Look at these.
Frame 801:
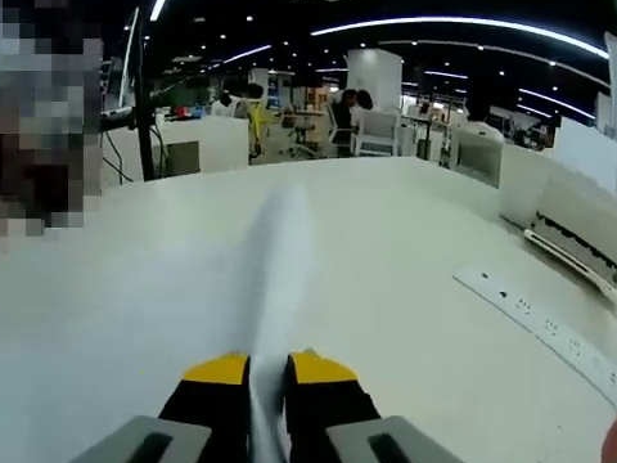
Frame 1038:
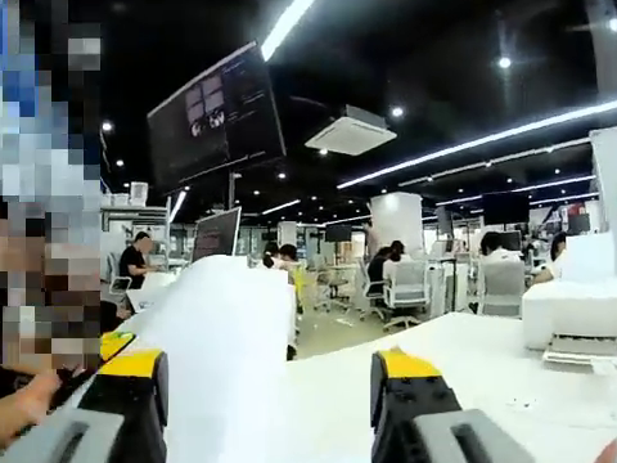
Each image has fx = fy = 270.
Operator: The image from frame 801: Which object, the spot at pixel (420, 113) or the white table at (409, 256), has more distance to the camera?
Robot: The spot at pixel (420, 113).
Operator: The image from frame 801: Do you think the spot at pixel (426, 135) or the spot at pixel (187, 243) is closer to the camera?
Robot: The spot at pixel (187, 243).
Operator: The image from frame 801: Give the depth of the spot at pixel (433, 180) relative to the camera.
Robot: 621 mm.
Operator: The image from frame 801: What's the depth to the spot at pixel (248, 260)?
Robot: 250 mm.
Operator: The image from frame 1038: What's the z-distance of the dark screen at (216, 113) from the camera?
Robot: 722 mm.
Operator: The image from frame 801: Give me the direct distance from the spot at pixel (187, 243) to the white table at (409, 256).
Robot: 240 mm.
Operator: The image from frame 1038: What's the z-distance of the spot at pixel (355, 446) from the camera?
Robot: 278 mm.
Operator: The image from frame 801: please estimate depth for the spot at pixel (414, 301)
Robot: 218 mm.
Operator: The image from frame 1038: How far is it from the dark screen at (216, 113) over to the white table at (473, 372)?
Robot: 953 mm.
